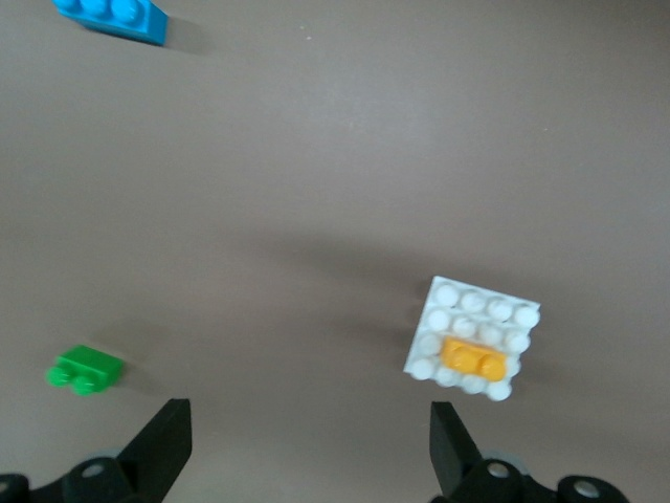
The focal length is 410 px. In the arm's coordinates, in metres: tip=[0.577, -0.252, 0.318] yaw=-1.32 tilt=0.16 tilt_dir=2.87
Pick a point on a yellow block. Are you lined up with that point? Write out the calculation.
Yellow block: pixel (464, 356)
Where the gripper would land: (352, 245)
Offset right in the picture ~ 0.124 m
Offset up in the picture ~ -0.111 m
Picture right, in the arm's axes = (cos(yaw), sin(yaw)) = (cos(-1.32), sin(-1.32)) = (0.248, -0.969)
Picture up, in the arm's axes = (-sin(yaw), cos(yaw)) = (0.969, 0.248)
Move = offset right * picture right + offset up * picture up = 0.124 * (0.248, -0.969) + (-0.111) * (0.969, 0.248) = (-0.077, -0.148) m
Goal = tip + move = (0.577, -0.252) + (-0.077, -0.148) = (0.500, -0.400) m
Length of the move = sqrt((-0.077)**2 + (-0.148)**2) = 0.167 m
Lined up (within 0.02 m)? 0.167 >= 0.02, so no
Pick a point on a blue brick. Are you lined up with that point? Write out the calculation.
Blue brick: pixel (136, 20)
Where the gripper would land: (352, 245)
Offset right in the picture ~ -0.214 m
Offset up in the picture ~ 0.242 m
Picture right, in the arm's axes = (cos(yaw), sin(yaw)) = (cos(-1.32), sin(-1.32)) = (0.248, -0.969)
Picture up, in the arm's axes = (-sin(yaw), cos(yaw)) = (0.969, 0.248)
Move = offset right * picture right + offset up * picture up = -0.214 * (0.248, -0.969) + 0.242 * (0.969, 0.248) = (0.181, 0.267) m
Goal = tip + move = (0.577, -0.252) + (0.181, 0.267) = (0.758, 0.015) m
Length of the move = sqrt(0.181**2 + 0.267**2) = 0.323 m
Lined up (within 0.02 m)? 0.323 >= 0.02, so no
